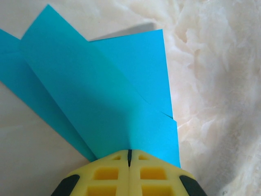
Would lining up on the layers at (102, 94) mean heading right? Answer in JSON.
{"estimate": false}
